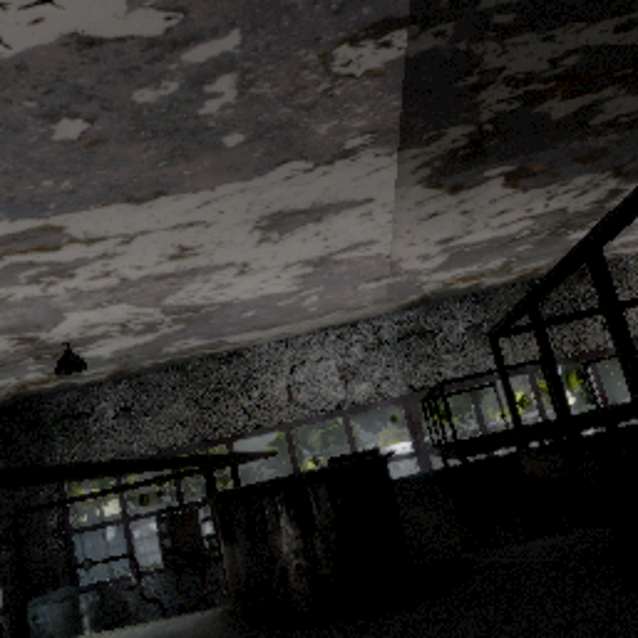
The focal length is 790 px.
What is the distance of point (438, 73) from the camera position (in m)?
6.25

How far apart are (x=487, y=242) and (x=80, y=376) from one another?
8.81 m

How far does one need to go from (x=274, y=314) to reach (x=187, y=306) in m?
2.62

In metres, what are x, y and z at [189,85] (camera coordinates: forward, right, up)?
(5.46, -0.92, 1.66)

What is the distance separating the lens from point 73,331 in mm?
12190

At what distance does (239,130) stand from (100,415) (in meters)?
12.9

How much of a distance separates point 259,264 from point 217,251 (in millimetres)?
1180

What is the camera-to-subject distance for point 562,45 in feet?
20.7

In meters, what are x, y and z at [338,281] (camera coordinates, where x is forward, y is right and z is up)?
(13.21, 0.31, 0.66)

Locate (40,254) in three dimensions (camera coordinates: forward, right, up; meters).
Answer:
(8.25, -2.96, 0.71)

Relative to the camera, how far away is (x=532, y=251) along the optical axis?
575 inches

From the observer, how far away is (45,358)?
1379 centimetres

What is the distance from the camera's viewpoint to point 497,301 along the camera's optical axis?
697 inches

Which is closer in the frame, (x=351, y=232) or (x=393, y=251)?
(x=351, y=232)

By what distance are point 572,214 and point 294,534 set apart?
1059 cm

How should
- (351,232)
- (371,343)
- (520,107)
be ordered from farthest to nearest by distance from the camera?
1. (371,343)
2. (351,232)
3. (520,107)

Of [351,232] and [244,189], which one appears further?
[351,232]

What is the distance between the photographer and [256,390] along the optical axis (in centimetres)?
1776

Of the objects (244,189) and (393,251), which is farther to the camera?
(393,251)

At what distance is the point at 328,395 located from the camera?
17647mm

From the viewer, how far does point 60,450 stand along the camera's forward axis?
1787cm

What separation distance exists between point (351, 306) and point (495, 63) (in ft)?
31.8

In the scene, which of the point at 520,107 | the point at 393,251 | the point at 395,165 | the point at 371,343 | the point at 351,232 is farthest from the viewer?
the point at 371,343
